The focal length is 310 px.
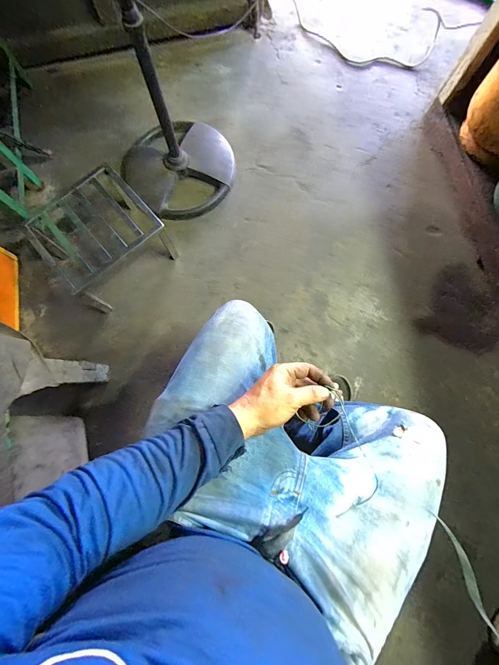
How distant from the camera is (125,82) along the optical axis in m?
1.22

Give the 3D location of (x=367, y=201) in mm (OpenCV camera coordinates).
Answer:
(451, -497, 1161)

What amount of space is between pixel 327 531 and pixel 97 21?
1752 millimetres

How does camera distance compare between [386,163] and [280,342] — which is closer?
[280,342]

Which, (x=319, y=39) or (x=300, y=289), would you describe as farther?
(x=319, y=39)

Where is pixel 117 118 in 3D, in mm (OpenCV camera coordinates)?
(-550, -887, 1264)

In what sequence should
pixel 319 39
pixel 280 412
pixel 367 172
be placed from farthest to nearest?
pixel 319 39
pixel 367 172
pixel 280 412

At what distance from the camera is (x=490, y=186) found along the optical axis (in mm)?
1042

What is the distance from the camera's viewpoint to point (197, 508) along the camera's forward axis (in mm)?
373

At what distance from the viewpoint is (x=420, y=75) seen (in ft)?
4.21

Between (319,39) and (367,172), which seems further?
(319,39)

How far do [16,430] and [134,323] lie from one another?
474 mm

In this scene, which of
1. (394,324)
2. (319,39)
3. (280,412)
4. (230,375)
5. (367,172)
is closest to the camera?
(280,412)

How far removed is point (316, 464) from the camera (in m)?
0.45

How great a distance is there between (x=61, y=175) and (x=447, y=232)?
1540 mm

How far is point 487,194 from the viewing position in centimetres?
104.9

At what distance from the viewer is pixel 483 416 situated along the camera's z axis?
3.300 feet

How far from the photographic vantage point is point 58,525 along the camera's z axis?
0.29 meters

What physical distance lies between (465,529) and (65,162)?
78.66 inches

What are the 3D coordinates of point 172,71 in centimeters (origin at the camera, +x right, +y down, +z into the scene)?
(-31.8, -107.7, 125.8)

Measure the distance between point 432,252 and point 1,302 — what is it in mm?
1515

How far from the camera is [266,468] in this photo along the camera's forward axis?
0.42 meters

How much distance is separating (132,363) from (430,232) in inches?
45.51
